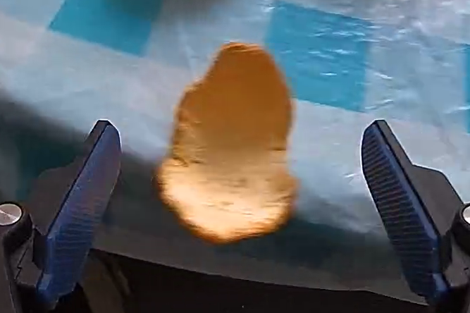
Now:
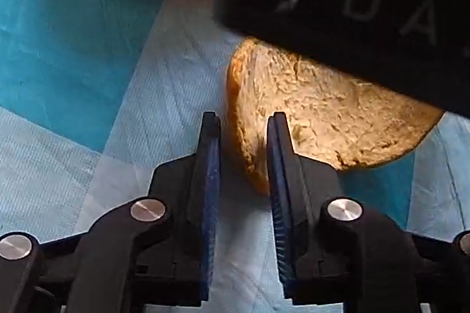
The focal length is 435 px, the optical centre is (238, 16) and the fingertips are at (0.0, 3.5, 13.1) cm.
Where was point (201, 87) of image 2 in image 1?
[198, 20]
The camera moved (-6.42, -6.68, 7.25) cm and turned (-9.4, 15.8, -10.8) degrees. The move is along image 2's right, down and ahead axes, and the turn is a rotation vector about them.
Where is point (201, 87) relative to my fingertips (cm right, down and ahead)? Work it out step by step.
Same point in image 1: (198, 20)
Lens distortion: small
Corrected for the turn = (198, 20) rotated by (9.4, -15.8, 10.8) degrees = (77, -74)
Shift in y = -74 − 87 = -161 px
Pixels from centre = -74 − 16 = -90 px
Depth = (focal length × move down − pixels from centre × move ahead) / shift = (435 × (-6.68) − (-90) × 7.25) / (-161) = (-2905.8 − (-652.5)) / (-161) = -2253.3 / (-161) = 14.0 cm
Right of the camera = (x − centre x) × depth / focal length = (201 − 238) × 14.0 / 435 = -1.2 cm
Down from the camera = (y − centre y) × depth / focal length = (87 − 16) × 14.0 / 435 = 2.3 cm
From the fingertips = (right, down, depth) − fingertips = (-1.2, 2.3, 14.0) − (0.0, 3.5, 13.1) = (-1.2, -1.2, 0.9) cm
Would the fingertips close on that exact spot? maybe
